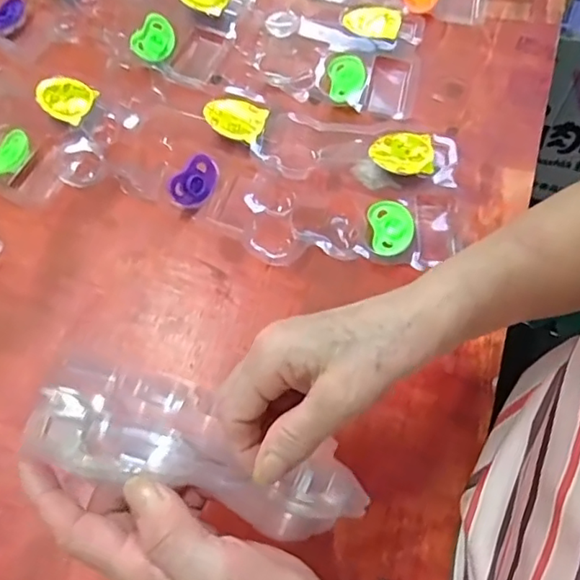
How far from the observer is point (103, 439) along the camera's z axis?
10.80 inches

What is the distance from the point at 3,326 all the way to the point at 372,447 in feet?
0.965

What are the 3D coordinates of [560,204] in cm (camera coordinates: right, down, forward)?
(16.2, -5.1, 34.2)

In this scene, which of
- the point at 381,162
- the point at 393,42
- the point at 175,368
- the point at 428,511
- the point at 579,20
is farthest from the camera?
the point at 579,20

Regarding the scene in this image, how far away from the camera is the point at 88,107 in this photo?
506 millimetres

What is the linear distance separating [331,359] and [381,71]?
35.9 centimetres

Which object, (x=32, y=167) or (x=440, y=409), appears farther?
(x=32, y=167)

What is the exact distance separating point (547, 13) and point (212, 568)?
582mm

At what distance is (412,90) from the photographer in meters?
0.520

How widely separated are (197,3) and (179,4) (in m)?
0.018

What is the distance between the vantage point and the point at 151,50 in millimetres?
536

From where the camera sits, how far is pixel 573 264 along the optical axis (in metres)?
0.312

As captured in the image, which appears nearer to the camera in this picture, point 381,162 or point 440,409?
point 440,409

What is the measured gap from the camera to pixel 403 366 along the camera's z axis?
0.255 meters

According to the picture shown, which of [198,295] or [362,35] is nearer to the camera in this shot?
[198,295]

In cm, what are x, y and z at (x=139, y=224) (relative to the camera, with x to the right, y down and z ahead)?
(-12.4, -5.4, 47.0)

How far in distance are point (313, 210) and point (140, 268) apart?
14.8 centimetres

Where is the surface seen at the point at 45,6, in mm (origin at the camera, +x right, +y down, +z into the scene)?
(-242, -279, 575)

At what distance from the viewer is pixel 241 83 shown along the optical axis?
520 mm

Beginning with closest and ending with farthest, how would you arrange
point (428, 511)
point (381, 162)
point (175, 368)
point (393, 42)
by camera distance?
point (428, 511) → point (175, 368) → point (381, 162) → point (393, 42)

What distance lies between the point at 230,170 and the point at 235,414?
0.278 metres

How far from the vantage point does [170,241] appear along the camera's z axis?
463 mm

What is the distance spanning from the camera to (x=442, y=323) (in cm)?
27.0
